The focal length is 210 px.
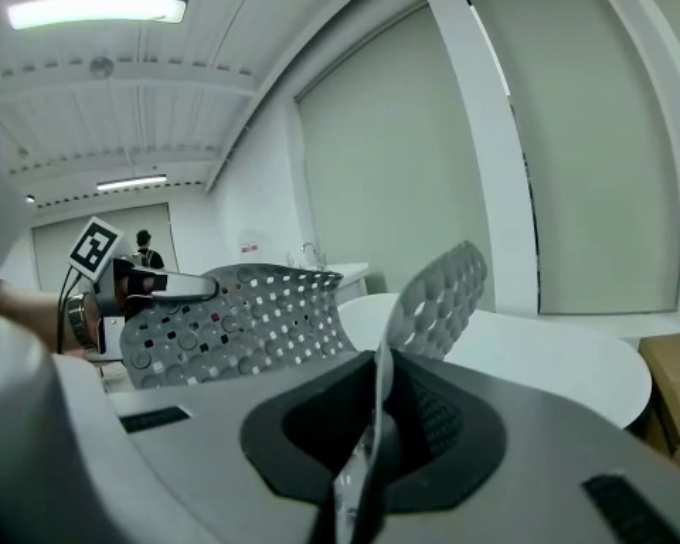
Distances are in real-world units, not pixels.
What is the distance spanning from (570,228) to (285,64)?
2505 millimetres

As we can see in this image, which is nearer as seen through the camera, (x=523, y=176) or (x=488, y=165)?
(x=523, y=176)

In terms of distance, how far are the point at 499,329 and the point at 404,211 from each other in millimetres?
900

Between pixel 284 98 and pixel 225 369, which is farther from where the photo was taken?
pixel 284 98

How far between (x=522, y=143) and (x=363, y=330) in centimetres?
129.2

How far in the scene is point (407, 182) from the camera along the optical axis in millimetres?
1237

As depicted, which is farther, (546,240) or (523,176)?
(546,240)

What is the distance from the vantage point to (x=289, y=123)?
1.859 metres

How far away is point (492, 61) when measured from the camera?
54.3 centimetres

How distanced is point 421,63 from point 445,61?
17.0 cm

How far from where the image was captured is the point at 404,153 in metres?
1.193

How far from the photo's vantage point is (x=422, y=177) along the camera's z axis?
1152 millimetres

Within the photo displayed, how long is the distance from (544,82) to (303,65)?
1.906m

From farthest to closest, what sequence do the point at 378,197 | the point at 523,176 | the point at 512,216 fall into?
the point at 378,197
the point at 512,216
the point at 523,176

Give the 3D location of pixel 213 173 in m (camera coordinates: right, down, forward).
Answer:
(-2.603, -1.861, 3.848)

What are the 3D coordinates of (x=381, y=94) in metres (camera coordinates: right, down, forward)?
(0.241, -1.233, 1.175)

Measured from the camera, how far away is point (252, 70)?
162.6 centimetres

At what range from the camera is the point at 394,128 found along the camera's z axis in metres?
1.187

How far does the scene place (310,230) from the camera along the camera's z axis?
2.064 metres

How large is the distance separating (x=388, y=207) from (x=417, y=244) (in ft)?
1.072

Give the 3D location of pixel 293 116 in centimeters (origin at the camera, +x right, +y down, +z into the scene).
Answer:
(-53.1, -154.3, 187.2)

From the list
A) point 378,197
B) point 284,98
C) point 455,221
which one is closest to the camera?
point 455,221

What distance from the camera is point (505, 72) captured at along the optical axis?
609mm
